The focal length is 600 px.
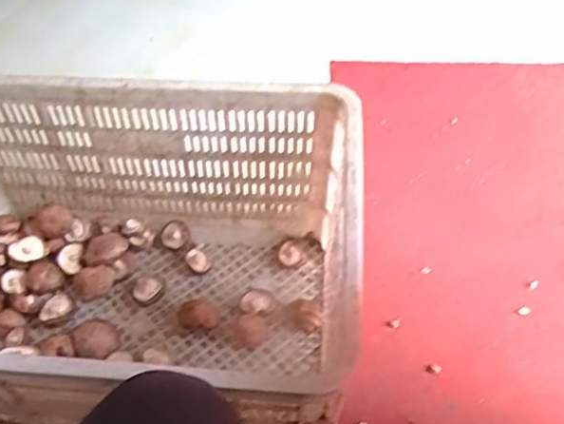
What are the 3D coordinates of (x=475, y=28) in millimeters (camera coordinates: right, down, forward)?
(478, -453, 1595)

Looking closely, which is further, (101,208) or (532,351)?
(101,208)

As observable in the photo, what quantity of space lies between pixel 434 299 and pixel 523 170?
32.9cm

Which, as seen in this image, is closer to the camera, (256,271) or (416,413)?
(416,413)

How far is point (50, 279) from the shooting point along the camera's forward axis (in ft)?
2.960

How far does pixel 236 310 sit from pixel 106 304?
20.3 centimetres

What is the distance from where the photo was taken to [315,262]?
0.958 m

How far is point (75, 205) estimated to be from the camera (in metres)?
0.953

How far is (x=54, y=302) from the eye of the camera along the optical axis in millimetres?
876

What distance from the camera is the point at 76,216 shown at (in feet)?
3.183

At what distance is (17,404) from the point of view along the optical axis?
644 millimetres

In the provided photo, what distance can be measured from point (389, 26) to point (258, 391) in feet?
4.331

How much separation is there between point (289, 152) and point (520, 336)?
0.428 m

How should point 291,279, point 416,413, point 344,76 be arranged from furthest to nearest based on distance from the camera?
1. point 344,76
2. point 291,279
3. point 416,413

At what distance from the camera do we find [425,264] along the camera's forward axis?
0.960m

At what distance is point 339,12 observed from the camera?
1632 millimetres

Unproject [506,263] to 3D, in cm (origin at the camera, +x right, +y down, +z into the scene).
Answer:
(35.0, 8.4, 97.1)

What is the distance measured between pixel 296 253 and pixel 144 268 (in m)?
0.248

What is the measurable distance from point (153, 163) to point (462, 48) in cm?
104.9

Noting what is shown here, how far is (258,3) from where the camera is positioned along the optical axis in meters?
1.636

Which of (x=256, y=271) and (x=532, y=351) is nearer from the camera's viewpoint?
(x=532, y=351)

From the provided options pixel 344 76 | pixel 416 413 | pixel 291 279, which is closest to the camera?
pixel 416 413

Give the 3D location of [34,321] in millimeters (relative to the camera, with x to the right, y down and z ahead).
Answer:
(-370, 164, 861)
